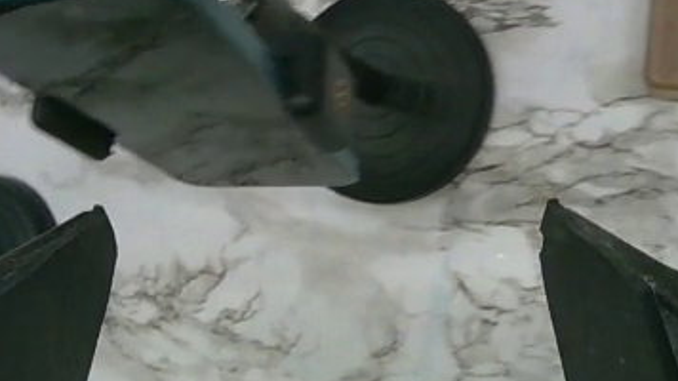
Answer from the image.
<question>Suppose the arm on whichever side of the frame is closer handles the teal phone at (113, 52). Is that the left-side arm?</question>
<answer>Yes.</answer>
<question>Is the teal phone at (113, 52) neither left of the centre nor in the exact middle of the photo?</question>
<answer>No.</answer>
